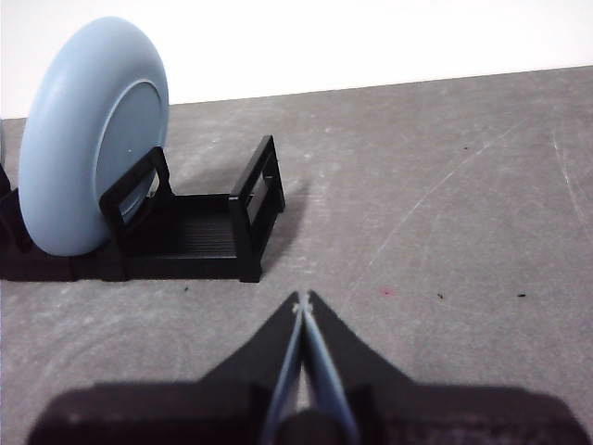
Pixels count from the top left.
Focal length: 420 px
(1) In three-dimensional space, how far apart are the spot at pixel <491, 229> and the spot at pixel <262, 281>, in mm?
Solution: 196
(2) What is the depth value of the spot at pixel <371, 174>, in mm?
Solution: 463
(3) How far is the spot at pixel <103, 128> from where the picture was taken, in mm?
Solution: 292
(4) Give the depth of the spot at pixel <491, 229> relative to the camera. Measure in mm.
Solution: 352
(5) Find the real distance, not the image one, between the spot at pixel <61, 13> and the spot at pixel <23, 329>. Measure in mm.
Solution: 670
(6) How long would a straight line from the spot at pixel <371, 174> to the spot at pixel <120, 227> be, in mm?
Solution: 261
